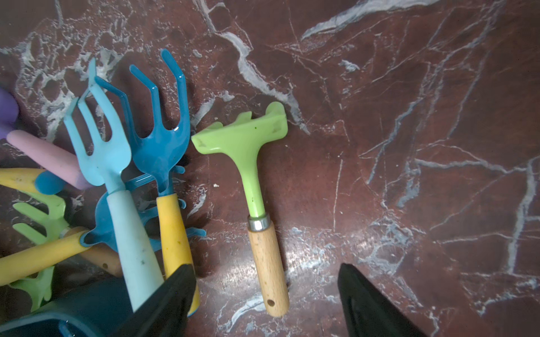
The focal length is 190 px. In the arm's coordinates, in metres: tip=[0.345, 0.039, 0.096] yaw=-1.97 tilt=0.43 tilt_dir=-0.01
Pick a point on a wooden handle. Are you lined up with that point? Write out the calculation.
Wooden handle: at (263, 240)
Going straight down, the gripper lands at: (282, 217)
Error right in the picture ≈ -0.012 m
Error up in the picture ≈ -0.010 m
Picture right, in the arm's axes = (cos(yaw), sin(yaw)) = (cos(-1.97), sin(-1.97)) = (-0.389, -0.921)
Picture up, in the arm's axes = (-sin(yaw), cos(yaw)) = (0.921, -0.389)
Move = error right · picture right + error up · picture up = -0.012 · (-0.389, -0.921) + (-0.010) · (0.921, -0.389) = (-0.005, 0.015) m
New position = tip + move = (0.345, 0.039) + (-0.005, 0.015) = (0.340, 0.054) m
Distance to move = √((-0.005)² + 0.015²) = 0.016 m
Lined up (within 0.02 m)? 0.016 < 0.02, so yes
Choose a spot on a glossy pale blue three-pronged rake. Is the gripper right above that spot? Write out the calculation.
Glossy pale blue three-pronged rake: at (102, 165)
Going straight down, the gripper lands at: (282, 217)
Error right in the picture ≈ -0.166 m
Error up in the picture ≈ 0.045 m
Picture right, in the arm's axes = (cos(yaw), sin(yaw)) = (cos(-1.97), sin(-1.97)) = (-0.389, -0.921)
Picture up, in the arm's axes = (-sin(yaw), cos(yaw)) = (0.921, -0.389)
Move = error right · picture right + error up · picture up = -0.166 · (-0.389, -0.921) + 0.045 · (0.921, -0.389) = (0.106, 0.135) m
New position = tip + move = (0.345, 0.039) + (0.106, 0.135) = (0.451, 0.174) m
Distance to move = √(0.106² + 0.135²) = 0.172 m
Lined up (within 0.02 m)? 0.172 ≥ 0.02, so no
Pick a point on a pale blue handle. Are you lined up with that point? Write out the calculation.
Pale blue handle: at (143, 277)
Going straight down, the gripper lands at: (282, 217)
Error right in the picture ≈ -0.109 m
Error up in the picture ≈ -0.040 m
Picture right, in the arm's axes = (cos(yaw), sin(yaw)) = (cos(-1.97), sin(-1.97)) = (-0.389, -0.921)
Picture up, in the arm's axes = (-sin(yaw), cos(yaw)) = (0.921, -0.389)
Move = error right · picture right + error up · picture up = -0.109 · (-0.389, -0.921) + (-0.040) · (0.921, -0.389) = (0.006, 0.116) m
New position = tip + move = (0.345, 0.039) + (0.006, 0.116) = (0.351, 0.155) m
Distance to move = √(0.006² + 0.116²) = 0.116 m
Lined up (within 0.02 m)? 0.116 ≥ 0.02, so no
